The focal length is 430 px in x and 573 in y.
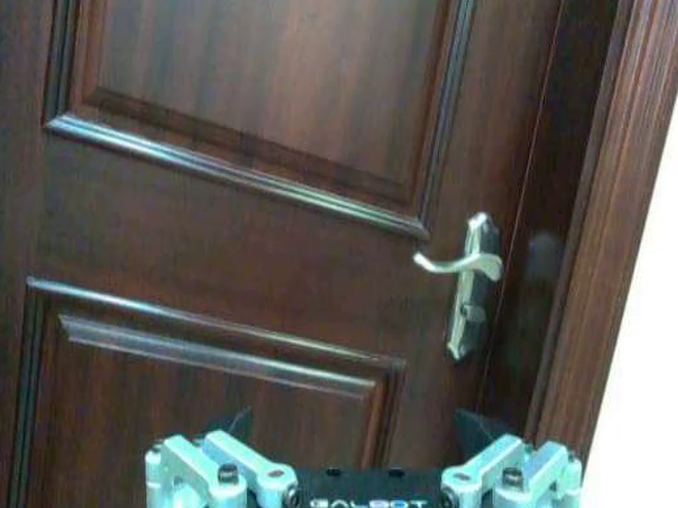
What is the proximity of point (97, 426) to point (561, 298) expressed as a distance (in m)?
0.547

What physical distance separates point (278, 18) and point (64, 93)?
0.236m

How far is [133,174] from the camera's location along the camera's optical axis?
18.48 inches

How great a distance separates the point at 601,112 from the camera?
1.545 ft

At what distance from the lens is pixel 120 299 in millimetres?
479

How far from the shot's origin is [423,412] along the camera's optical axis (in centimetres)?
57.2

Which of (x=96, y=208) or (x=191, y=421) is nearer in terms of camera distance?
(x=96, y=208)

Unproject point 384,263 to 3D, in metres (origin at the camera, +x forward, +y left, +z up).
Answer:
(0.539, -0.057, -0.009)

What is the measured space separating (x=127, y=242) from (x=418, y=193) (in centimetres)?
34.7

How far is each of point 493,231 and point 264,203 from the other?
293mm

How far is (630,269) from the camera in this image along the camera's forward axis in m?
0.470

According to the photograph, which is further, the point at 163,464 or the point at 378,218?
the point at 378,218

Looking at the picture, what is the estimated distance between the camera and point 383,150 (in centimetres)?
52.7

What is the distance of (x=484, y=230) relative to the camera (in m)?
0.554

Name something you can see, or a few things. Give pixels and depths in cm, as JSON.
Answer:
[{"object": "door handle", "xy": [464, 267], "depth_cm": 51.4}]

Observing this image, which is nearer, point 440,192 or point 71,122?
point 71,122

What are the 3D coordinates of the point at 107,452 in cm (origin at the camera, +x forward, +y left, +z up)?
(49.5, 27.5, -17.7)

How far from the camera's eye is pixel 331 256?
0.524m
